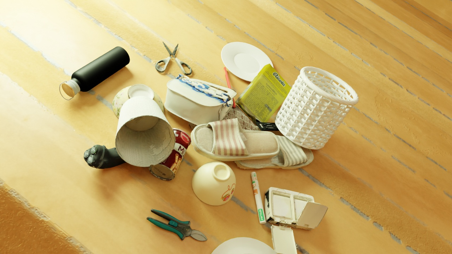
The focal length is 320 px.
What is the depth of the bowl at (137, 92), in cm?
90.9
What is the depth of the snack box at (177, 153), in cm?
83.6
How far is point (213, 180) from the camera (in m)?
0.80
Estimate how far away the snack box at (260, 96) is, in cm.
104.9
